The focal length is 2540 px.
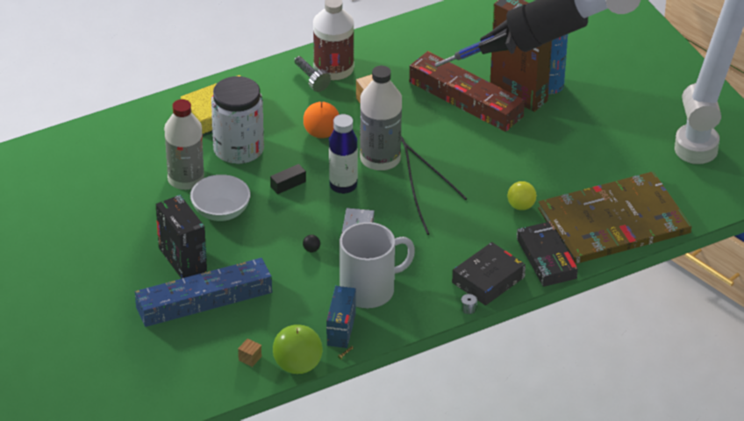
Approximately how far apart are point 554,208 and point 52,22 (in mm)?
1979

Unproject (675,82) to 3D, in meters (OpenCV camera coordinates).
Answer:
(0.516, -0.217, 4.331)

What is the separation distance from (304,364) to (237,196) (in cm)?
41.9

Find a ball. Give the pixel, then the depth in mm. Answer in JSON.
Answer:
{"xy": [311, 243], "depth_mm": 3998}

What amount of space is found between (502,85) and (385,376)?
852 millimetres

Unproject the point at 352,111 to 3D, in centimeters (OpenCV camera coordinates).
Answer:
(-3.3, -16.6, 426.9)

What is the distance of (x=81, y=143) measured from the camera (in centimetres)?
420.6

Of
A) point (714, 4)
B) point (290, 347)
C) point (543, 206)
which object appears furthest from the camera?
point (714, 4)

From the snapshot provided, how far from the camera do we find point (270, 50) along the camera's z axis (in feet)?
18.555

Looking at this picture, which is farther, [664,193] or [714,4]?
[714,4]

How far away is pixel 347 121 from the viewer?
404.2 cm

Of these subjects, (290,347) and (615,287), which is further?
(615,287)

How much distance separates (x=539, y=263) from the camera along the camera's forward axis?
3.969 meters

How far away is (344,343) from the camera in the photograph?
3856mm

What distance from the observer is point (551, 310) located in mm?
5061

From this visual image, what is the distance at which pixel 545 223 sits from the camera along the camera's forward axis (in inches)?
158.93

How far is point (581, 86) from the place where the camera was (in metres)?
4.322

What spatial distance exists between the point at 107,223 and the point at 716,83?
100.0 centimetres
